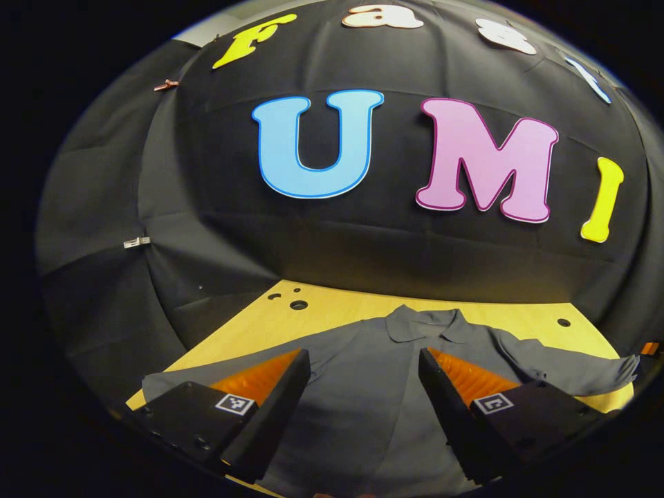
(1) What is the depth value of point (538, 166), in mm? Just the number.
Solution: 296
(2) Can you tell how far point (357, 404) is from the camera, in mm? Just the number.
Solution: 268
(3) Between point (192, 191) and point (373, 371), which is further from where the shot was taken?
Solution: point (192, 191)
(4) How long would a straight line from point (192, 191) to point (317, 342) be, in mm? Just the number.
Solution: 654
